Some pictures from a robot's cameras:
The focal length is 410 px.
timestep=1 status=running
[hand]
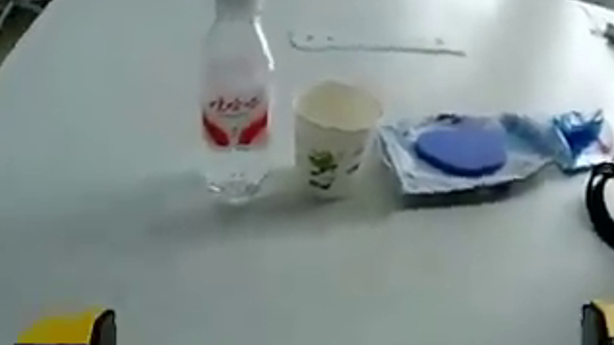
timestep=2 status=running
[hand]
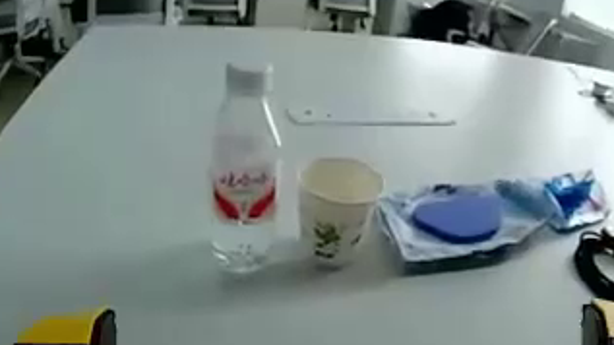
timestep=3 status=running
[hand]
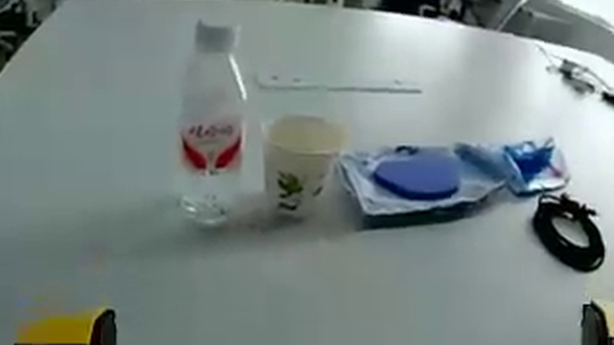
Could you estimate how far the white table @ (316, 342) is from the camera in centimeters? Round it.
About 27cm.
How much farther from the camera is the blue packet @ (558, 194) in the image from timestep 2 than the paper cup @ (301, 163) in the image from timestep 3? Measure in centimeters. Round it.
14cm.
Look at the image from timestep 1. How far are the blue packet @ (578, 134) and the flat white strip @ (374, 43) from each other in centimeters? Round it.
About 33cm.
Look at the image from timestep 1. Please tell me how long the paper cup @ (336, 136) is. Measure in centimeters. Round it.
About 9cm.
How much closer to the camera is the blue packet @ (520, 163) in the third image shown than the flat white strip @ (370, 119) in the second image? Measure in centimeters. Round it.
15cm.
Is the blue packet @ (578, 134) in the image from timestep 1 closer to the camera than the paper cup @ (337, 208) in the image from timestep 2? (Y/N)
N.
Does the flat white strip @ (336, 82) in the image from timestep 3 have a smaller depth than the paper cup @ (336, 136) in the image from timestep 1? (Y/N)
N.
